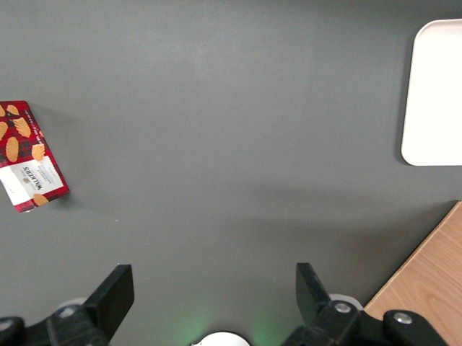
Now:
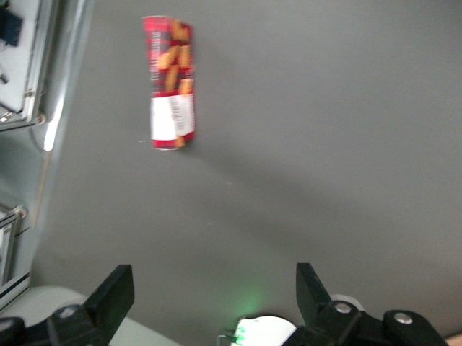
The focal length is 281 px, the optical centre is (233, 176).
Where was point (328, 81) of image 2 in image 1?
[151, 102]
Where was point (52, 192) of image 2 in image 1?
out of view
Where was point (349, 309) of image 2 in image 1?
on the gripper
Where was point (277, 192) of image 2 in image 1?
[159, 212]
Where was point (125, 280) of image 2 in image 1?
on the gripper
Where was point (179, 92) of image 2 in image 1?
[31, 158]
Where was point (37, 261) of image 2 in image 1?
out of view
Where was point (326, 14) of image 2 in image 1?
[122, 51]
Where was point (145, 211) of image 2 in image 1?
[58, 274]
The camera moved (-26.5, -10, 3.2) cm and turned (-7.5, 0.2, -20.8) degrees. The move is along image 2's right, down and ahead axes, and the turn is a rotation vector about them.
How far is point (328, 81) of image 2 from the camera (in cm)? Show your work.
In image 1: (151, 102)
Lens distortion: small
Without the rotation = (151, 102) rotated by (7.5, -0.2, 20.8) degrees = (186, 35)
Shift in x = 186 - 328 = -142 px
Pixels from centre = 186 - 233 = -47 px
Depth = (focal length × move right - pixels from centre × move ahead) / shift = (281 × (-26.5) - (-47) × 3.2) / (-142) = (-7446.5 - (-150.4)) / (-142) = -7296.1 / (-142) = 51.4 cm
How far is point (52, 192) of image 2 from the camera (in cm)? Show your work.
In image 1: out of view, so can't triangulate
Depth ≈ 69.1 cm
